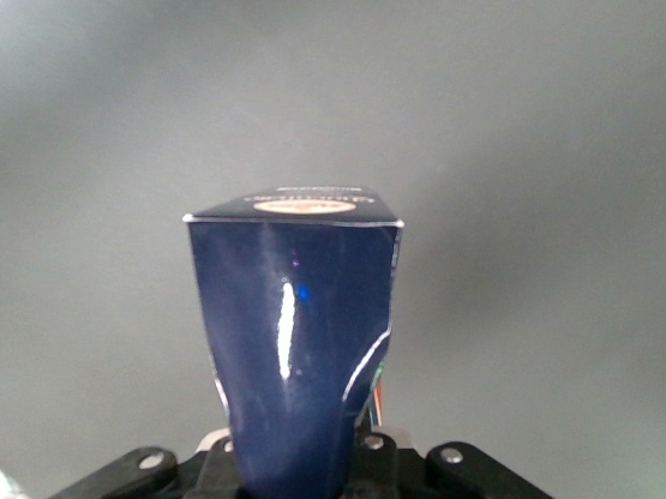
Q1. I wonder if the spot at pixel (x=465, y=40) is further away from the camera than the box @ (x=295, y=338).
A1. yes

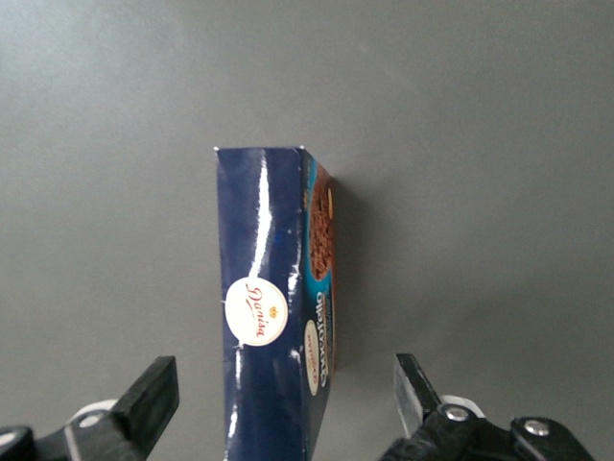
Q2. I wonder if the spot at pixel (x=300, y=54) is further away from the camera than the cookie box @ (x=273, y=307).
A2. yes

